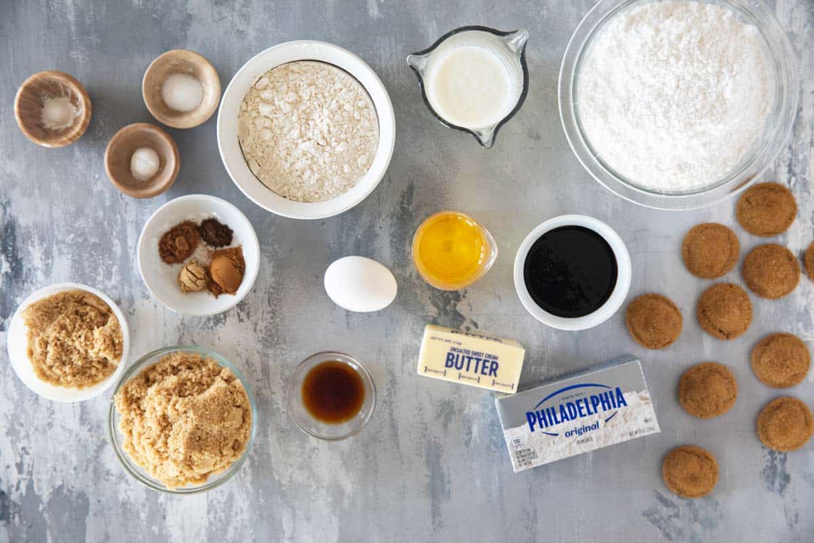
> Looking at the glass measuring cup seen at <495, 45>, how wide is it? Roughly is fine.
9 centimeters
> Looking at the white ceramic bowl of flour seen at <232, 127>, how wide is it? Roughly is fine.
14 centimeters
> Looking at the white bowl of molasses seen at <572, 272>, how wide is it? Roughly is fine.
10 centimeters
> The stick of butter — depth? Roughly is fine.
58 centimeters
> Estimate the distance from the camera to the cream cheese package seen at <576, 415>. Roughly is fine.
59 centimeters
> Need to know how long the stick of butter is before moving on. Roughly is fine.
8 centimeters
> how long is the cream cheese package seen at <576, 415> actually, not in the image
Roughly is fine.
13 centimeters
